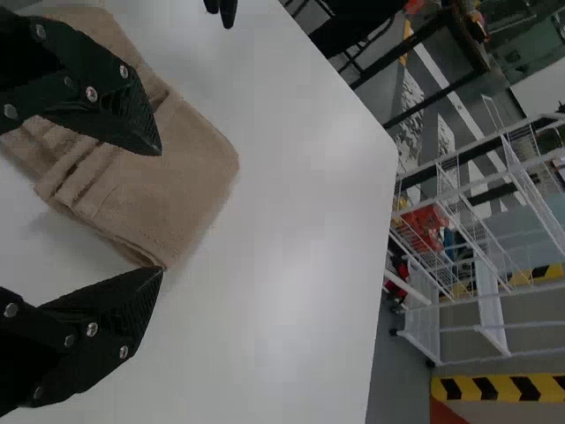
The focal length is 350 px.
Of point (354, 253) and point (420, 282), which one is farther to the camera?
point (420, 282)

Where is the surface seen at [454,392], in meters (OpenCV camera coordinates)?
(0.947, 1.035, 1.945)

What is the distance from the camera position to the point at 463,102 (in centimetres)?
554.9

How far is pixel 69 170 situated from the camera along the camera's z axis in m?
0.303

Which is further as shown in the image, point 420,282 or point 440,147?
point 440,147

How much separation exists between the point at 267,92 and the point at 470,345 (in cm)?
203.9

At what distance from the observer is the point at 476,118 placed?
5.711 metres

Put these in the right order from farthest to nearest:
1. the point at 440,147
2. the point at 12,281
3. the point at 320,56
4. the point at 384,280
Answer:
the point at 440,147
the point at 384,280
the point at 320,56
the point at 12,281

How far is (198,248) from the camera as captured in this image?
387 mm

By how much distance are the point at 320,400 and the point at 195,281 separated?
0.702 feet

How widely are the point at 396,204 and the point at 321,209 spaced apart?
1.108m

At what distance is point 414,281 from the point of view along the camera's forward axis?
2.017 meters

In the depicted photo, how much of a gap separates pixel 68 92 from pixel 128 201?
235 millimetres

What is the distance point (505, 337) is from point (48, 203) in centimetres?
213.7

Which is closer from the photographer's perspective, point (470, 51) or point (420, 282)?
point (470, 51)

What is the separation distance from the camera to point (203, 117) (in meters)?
0.427

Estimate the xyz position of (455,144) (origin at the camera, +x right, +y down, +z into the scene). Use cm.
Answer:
(212.7, -82.5, 434.4)

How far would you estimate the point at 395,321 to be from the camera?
201.9cm

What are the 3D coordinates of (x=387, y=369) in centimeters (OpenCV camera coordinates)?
(53.5, 84.5, 182.3)

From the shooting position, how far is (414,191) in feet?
9.574

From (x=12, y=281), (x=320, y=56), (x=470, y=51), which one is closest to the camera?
(x=12, y=281)

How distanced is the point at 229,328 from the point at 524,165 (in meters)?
1.220

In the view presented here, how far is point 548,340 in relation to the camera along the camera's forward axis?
1.732m
